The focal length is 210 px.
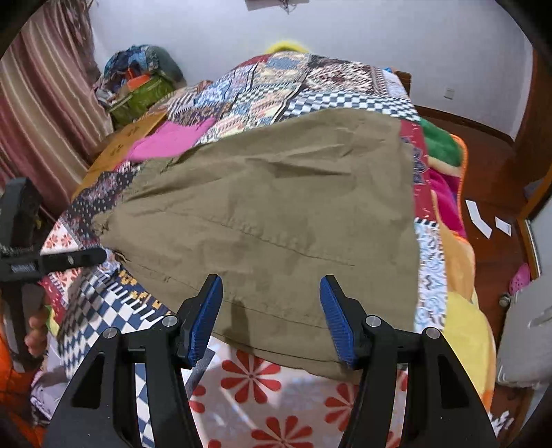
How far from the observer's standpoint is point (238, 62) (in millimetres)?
1221

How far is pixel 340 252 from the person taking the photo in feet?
0.58

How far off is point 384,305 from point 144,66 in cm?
192.0

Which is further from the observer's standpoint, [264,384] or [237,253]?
[237,253]

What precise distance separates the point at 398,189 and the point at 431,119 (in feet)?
5.42

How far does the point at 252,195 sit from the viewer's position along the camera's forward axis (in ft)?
0.66

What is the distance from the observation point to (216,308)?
0.333ft

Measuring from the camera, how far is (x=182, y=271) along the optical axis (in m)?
0.16

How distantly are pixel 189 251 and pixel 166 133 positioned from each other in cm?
47.2

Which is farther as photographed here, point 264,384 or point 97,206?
point 97,206

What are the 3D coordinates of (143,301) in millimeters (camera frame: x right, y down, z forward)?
(-103, 60, 144)

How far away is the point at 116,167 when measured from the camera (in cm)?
49.6

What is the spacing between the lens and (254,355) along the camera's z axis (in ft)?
0.41

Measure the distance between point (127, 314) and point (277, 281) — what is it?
0.425 feet

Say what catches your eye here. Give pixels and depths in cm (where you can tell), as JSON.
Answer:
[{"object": "cardboard box", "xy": [127, 141], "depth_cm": 70.5}, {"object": "wooden floor", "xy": [489, 165]}, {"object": "pants", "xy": [269, 220], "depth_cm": 19.1}]

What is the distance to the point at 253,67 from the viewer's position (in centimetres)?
57.0

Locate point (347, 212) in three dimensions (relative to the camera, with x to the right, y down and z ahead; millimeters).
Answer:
(72, -14, 190)
